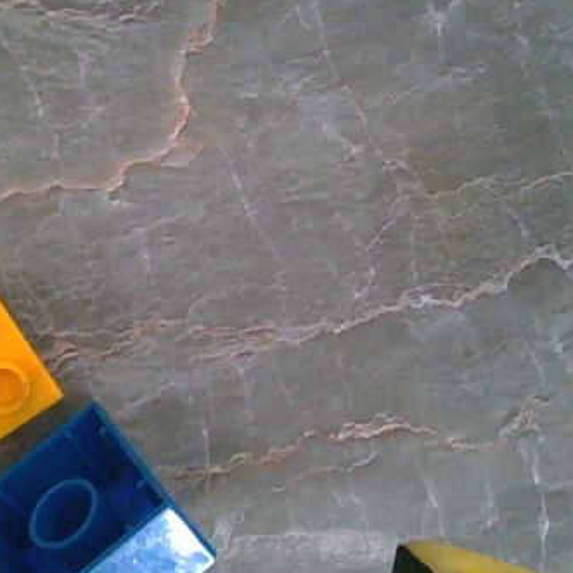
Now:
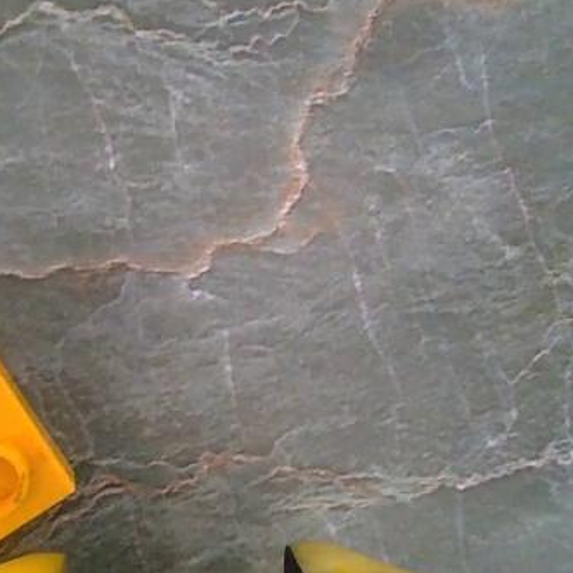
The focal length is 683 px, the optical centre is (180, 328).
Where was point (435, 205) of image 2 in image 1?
[291, 119]
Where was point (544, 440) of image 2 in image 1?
[398, 290]
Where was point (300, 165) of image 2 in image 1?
[183, 99]
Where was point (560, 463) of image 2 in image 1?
[413, 306]
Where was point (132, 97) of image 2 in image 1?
[50, 62]
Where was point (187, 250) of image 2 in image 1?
[105, 171]
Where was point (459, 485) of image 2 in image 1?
[335, 329]
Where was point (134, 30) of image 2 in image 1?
[45, 11]
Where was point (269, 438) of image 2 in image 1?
[184, 306]
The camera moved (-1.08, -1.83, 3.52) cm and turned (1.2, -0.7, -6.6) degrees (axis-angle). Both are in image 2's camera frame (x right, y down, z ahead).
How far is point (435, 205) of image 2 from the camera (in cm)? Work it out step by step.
Same point in image 1: (291, 119)
Lens distortion: small
With the camera's turn undone = (291, 119) rotated by (-1.2, 0.7, 6.6) degrees = (321, 149)
Shift in x = 321 - 435 = -114 px
Pixels from centre = 321 - 180 = 141 px
Depth = (focal length * move right - pixels from centre * move ahead) / shift = (683 * (-1.08) - 141 * 3.52) / (-114) = (-737.64 - 496.32) / (-114) = -1233.96 / (-114) = 10.8 cm
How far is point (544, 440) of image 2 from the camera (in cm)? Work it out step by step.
Same point in image 1: (398, 290)
Lens distortion: small
With the camera's turn undone = (398, 290) rotated by (-1.2, 0.7, 6.6) degrees = (409, 330)
Shift in x = 409 - 544 = -135 px
Pixels from centre = 409 - 180 = 229 px
Depth = (focal length * move right - pixels from centre * move ahead) / shift = (683 * (-1.08) - 229 * 3.52) / (-135) = (-737.64 - 806.08) / (-135) = -1543.72 / (-135) = 11.4 cm
